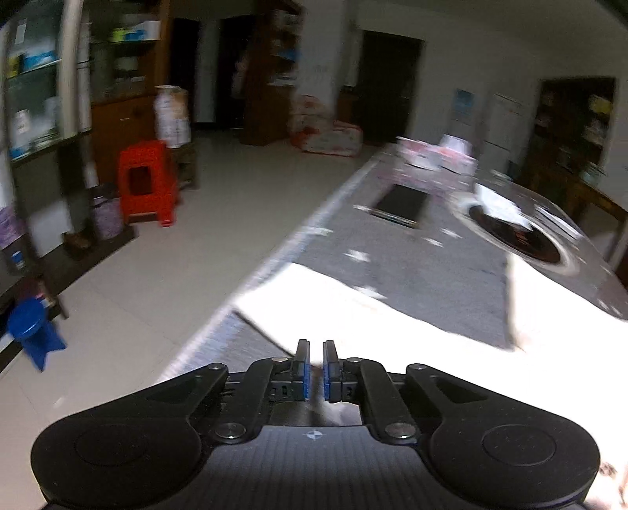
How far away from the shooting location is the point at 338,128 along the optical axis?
10.855 feet

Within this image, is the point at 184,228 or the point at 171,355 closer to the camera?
the point at 171,355

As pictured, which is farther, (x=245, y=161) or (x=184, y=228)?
(x=245, y=161)

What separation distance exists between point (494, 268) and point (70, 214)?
185.3 cm

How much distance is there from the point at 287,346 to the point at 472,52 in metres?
5.248

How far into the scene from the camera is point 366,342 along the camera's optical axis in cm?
19.9

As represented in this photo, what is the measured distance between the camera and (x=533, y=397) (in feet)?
0.569

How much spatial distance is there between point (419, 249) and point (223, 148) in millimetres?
3571

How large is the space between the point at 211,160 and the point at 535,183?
10.920ft

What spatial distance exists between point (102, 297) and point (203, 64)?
434.9cm

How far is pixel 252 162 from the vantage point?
2.846 metres

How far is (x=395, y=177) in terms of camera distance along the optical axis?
0.608 meters

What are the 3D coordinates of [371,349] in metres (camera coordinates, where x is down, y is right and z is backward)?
(0.050, 0.038, -0.193)

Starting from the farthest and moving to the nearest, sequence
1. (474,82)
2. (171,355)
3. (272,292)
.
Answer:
(474,82) > (171,355) > (272,292)

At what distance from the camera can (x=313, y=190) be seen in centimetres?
229.9

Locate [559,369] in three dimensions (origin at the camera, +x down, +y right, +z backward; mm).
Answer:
(89, 232, -196)

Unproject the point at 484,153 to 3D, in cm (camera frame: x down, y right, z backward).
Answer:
(-188.4, 258.4, -365.9)

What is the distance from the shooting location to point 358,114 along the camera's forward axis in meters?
4.241

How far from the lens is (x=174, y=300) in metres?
1.166

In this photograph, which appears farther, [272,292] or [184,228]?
[184,228]

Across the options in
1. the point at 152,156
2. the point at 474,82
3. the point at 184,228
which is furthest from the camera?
the point at 474,82

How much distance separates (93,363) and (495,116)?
16.637 feet

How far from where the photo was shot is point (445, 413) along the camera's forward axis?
0.198 ft
